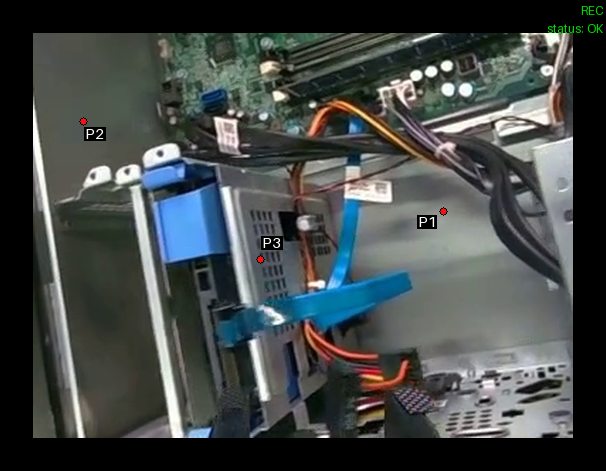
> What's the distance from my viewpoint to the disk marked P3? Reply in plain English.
Along the camera's viewing axis, the disk marked P3 is 250 millimeters out.
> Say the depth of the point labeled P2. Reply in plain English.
The estimated depth of the point labeled P2 from the camera is 287 millimeters.
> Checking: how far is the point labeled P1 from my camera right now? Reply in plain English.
The distance from the camera to the point labeled P1 is 348 millimeters.
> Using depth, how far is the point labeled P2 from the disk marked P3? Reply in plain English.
The segment joining the point labeled P2 and the disk marked P3 has a length of 125 millimeters.
